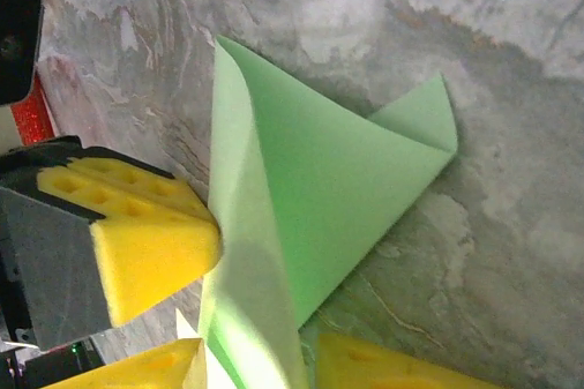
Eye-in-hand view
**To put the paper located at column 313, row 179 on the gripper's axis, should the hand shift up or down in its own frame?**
up

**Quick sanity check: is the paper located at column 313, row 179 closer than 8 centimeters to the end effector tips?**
yes

